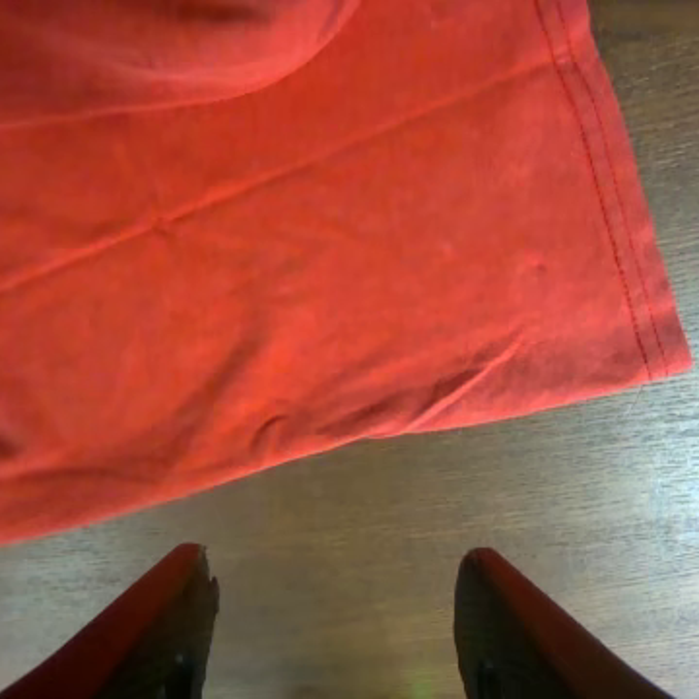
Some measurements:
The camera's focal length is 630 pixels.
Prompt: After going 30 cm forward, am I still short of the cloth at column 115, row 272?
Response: no

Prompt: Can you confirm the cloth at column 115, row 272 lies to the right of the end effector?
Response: no

